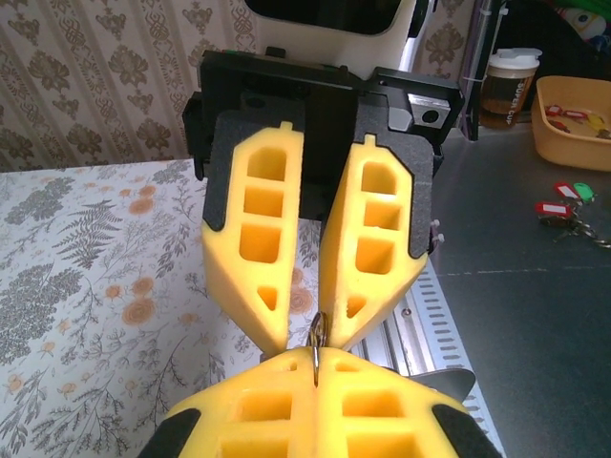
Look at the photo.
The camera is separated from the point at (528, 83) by 0.69 metres.
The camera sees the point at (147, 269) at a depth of 0.52 metres.
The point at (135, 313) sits 0.47 metres from the camera.
